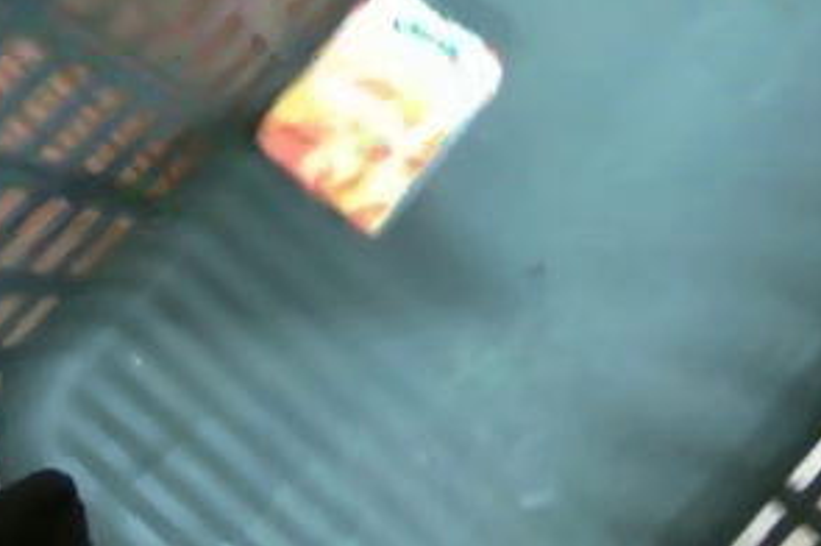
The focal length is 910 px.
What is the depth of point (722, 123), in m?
0.347
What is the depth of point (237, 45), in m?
0.267
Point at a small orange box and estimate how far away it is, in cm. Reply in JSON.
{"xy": [377, 104], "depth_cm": 30.9}
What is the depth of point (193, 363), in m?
0.323
